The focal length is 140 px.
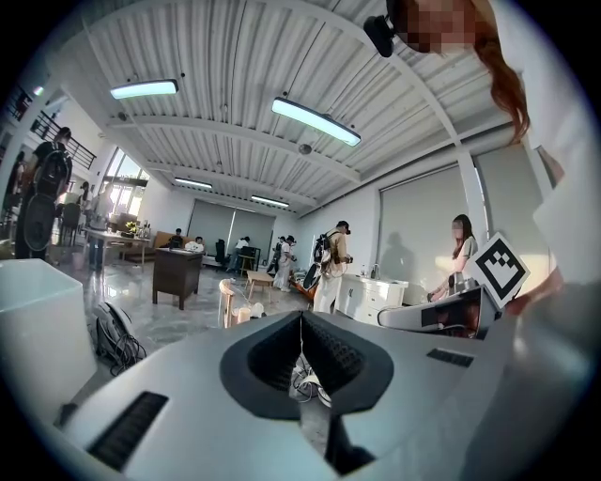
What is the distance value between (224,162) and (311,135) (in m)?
2.250

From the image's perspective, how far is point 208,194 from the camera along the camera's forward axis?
4.255 metres

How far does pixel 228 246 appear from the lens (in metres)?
4.398

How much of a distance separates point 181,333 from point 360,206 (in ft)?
11.882

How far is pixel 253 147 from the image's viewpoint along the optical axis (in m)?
2.459

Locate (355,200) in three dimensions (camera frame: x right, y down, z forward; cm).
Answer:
(129.6, -98.0, 313.4)

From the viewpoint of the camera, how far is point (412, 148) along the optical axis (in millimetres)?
1675

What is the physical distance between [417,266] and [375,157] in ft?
6.635

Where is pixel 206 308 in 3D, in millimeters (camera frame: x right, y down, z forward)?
(-1362, 963, 1739)

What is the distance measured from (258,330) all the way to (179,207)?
5.748m

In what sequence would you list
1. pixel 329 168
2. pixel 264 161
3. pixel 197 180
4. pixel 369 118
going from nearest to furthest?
pixel 369 118 → pixel 329 168 → pixel 264 161 → pixel 197 180

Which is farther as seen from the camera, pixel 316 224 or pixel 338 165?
pixel 316 224

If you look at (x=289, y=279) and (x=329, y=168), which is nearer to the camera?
(x=329, y=168)

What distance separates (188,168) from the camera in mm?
3068

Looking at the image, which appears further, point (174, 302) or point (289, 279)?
point (289, 279)

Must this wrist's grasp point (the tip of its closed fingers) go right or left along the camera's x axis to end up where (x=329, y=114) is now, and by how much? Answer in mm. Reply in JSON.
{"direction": "right", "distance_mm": 340}

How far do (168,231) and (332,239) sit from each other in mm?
5249

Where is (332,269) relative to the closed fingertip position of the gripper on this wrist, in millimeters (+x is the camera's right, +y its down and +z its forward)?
(485, 349, 1973)

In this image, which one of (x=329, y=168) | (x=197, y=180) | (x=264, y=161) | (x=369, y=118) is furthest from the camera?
(x=197, y=180)

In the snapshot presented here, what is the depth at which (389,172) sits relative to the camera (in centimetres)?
229.7

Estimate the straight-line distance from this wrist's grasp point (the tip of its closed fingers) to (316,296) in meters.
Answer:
2.297

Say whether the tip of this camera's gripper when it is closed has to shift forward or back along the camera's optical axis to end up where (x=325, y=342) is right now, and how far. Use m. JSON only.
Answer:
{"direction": "back", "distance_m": 0.030}

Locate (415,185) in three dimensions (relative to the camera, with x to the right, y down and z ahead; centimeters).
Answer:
(198.2, -97.8, 195.4)

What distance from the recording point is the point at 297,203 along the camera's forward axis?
4.705 metres

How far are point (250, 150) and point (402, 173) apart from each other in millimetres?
2947

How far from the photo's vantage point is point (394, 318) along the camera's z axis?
0.454ft

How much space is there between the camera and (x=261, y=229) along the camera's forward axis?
4703 millimetres
